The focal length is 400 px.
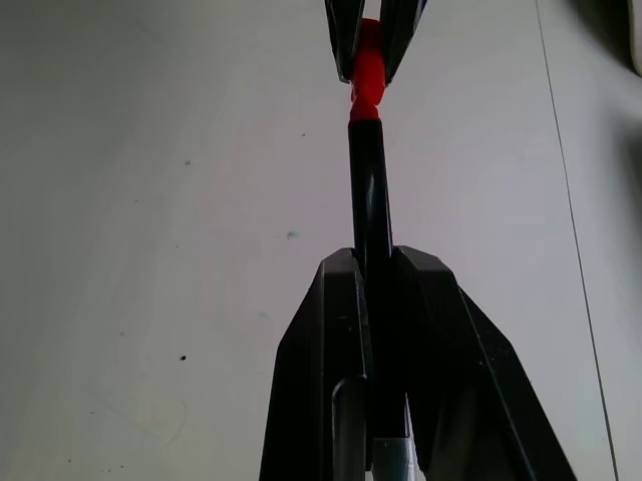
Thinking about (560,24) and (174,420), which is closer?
(174,420)

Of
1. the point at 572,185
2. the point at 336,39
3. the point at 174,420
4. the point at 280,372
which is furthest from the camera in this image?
the point at 572,185

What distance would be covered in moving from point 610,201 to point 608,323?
10.0 centimetres

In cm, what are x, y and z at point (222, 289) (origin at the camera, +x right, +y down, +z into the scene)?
(-3.9, 2.1, 16.6)

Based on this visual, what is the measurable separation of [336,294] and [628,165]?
0.362m

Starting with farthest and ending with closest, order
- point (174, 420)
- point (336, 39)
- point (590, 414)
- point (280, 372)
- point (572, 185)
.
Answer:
point (572, 185), point (590, 414), point (174, 420), point (336, 39), point (280, 372)

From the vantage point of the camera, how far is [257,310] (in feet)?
0.553

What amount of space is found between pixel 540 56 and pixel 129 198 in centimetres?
34.2

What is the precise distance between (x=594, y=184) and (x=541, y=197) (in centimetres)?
6.2

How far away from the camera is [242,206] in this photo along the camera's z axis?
0.182m

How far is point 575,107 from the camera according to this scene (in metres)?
0.316

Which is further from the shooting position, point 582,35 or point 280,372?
point 582,35

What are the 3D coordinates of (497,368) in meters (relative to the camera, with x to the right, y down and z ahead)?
(0.028, 0.020, 0.061)

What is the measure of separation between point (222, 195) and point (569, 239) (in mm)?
238

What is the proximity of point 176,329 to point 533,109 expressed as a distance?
0.304 meters

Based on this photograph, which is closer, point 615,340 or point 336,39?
point 336,39

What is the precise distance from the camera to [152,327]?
0.494ft

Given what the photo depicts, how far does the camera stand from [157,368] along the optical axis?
146mm

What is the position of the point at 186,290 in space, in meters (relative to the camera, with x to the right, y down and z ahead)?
(-0.053, 0.021, 0.160)

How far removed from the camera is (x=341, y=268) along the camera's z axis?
80 millimetres

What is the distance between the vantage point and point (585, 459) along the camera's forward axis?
0.212m

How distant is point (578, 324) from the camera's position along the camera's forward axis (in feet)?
0.808

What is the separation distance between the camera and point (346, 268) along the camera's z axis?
80 mm
